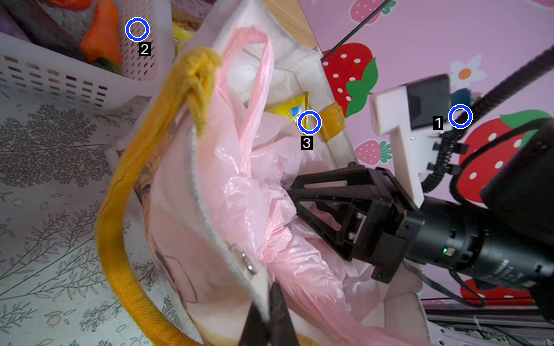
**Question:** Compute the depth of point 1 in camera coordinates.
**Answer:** Approx. 13.3 centimetres

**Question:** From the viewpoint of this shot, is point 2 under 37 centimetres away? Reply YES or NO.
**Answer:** YES

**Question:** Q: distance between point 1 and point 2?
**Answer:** Approx. 35.1 centimetres

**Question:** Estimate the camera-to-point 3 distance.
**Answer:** Approx. 24.9 centimetres

